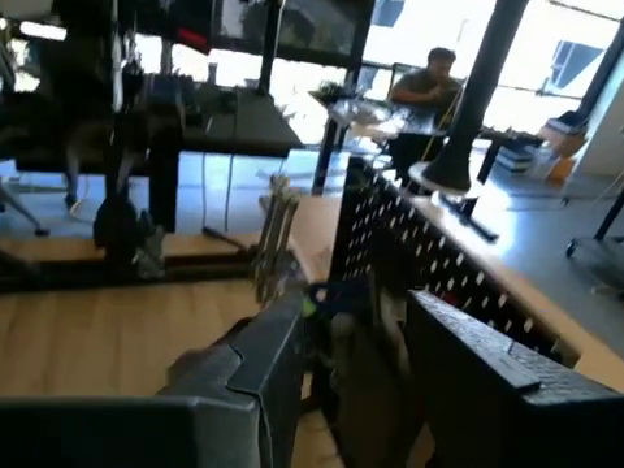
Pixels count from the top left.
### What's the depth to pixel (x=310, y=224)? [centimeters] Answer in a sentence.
Along the camera's viewing axis, pixel (x=310, y=224) is 123.6 cm out.

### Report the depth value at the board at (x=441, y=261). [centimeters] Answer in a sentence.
Looking through the camera, the board at (x=441, y=261) is about 34.7 cm away.

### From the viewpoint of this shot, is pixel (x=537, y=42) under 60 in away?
No

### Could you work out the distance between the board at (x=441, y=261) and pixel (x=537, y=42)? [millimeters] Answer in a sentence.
Measured in 3D, the distance from the board at (x=441, y=261) to pixel (x=537, y=42) is 4423 mm.

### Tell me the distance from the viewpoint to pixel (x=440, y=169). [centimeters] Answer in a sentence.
Pixel (x=440, y=169) is at a depth of 209.9 cm.

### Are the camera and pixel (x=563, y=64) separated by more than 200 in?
No

